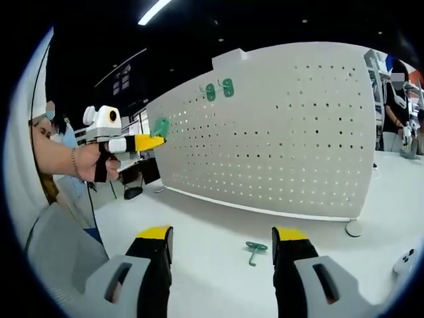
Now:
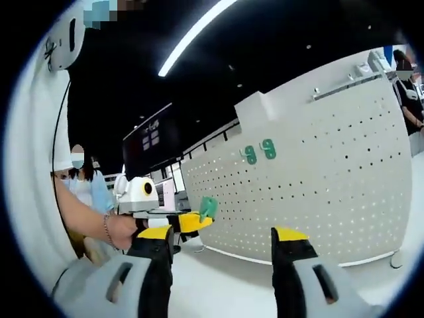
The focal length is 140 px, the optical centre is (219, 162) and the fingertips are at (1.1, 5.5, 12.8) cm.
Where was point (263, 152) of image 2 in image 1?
[222, 89]
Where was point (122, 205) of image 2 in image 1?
[88, 133]
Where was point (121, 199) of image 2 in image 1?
[88, 128]
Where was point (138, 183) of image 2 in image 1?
[105, 111]
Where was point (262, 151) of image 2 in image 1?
[221, 88]
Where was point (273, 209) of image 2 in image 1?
[230, 145]
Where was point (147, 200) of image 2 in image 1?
[111, 127]
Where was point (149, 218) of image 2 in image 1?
[109, 140]
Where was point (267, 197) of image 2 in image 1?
[224, 133]
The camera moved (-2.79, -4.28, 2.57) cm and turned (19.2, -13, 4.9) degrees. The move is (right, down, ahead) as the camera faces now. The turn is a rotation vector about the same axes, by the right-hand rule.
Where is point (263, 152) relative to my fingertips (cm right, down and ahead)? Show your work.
Match in image 1: (222, 89)
Lens distortion: too large to triangulate
Estimated depth ≈ 30.2 cm
Right of the camera ≈ 9.7 cm
Down from the camera ≈ -2.3 cm
From the fingertips = (right, down, depth) − fingertips = (9.7, -2.3, 30.2) − (1.1, 5.5, 12.8) = (8.6, -7.8, 17.4) cm
Is that point where the fingertips would close? no
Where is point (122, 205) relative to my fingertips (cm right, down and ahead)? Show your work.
Match in image 1: (88, 133)
Lens distortion: too large to triangulate
Estimated depth ≈ 19.8 cm
Right of the camera ≈ -17.5 cm
Down from the camera ≈ 7.6 cm
From the fingertips = (right, down, depth) − fingertips = (-17.5, 7.6, 19.8) − (1.1, 5.5, 12.8) = (-18.6, 2.1, 7.0) cm
Is that point where the fingertips would close? no
